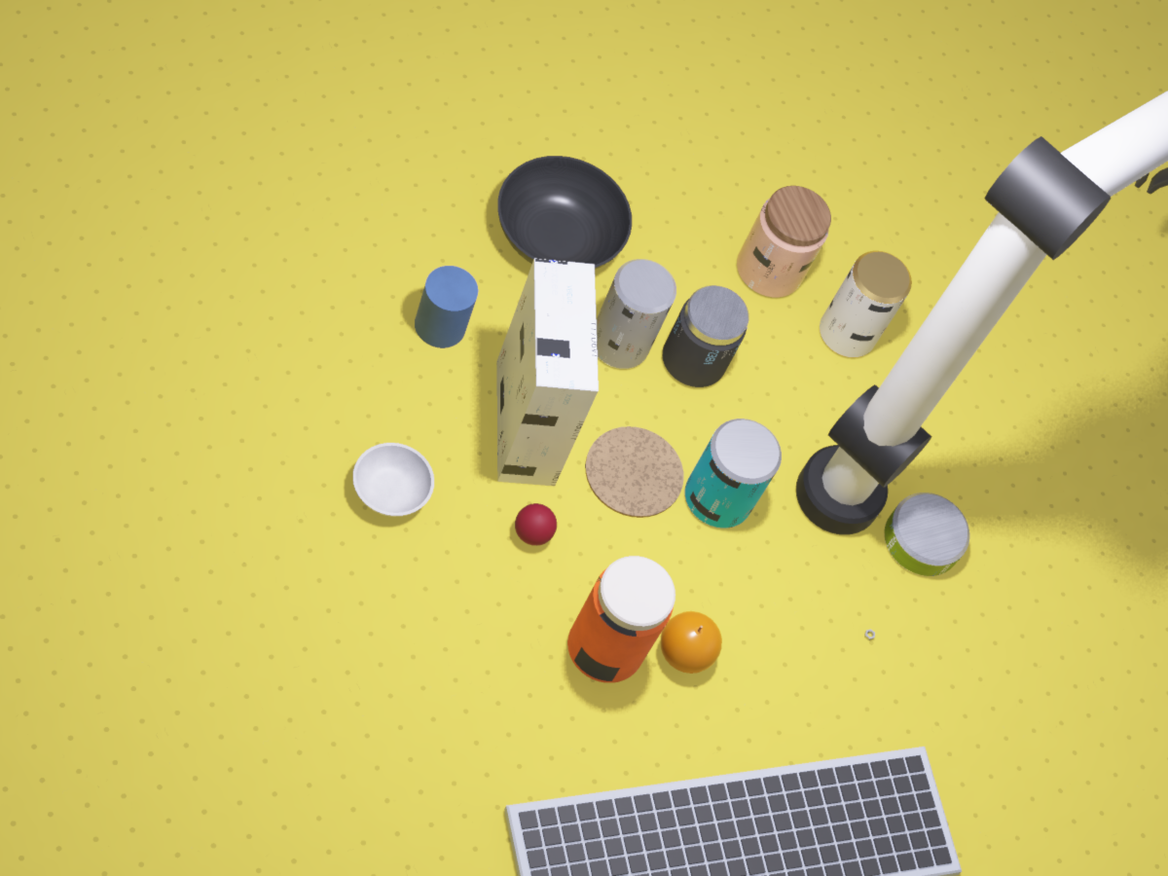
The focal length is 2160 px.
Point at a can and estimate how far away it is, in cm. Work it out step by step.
Position in the image: (732, 473)
Endpoints: (701, 454), (762, 492)
Size in the image = √((762 - 701)² + (492 - 454)²) = 72 px
Physical size ≈ 7.2 cm
Distance from the camera = focal length × physical size / size in the image = 2160 × 7.2 / 72 = 216.0 cm
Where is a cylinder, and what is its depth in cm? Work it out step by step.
Position in the image: (446, 307)
Endpoints: (432, 346), (458, 267)
Size in the image = √((458 - 432)² + (346 - 267)²) = 83 px
Physical size ≈ 8.9 cm
Distance from the camera = focal length × physical size / size in the image = 2160 × 8.9 / 83 = 231.6 cm
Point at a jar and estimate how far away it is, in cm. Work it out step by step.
Position in the image: (784, 241)
Endpoints: (758, 292), (811, 189)
Size in the image = √((811 - 758)² + (292 - 189)²) = 116 px
Physical size ≈ 13.0 cm
Distance from the camera = focal length × physical size / size in the image = 2160 × 13.0 / 116 = 242.1 cm
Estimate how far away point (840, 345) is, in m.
2.363
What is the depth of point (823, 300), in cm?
241.3
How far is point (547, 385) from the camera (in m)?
2.044
